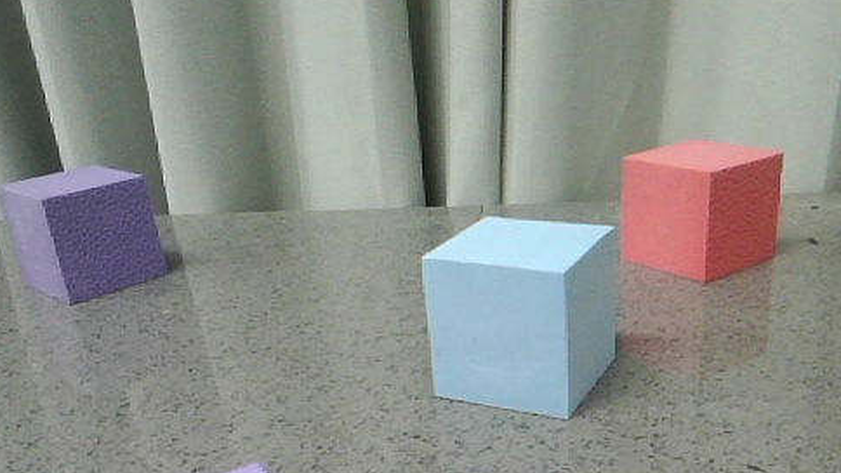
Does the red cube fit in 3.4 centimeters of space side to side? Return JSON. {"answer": false}
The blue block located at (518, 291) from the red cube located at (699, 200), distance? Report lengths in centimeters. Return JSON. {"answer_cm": 16.7}
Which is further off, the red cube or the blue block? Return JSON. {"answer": "red cube"}
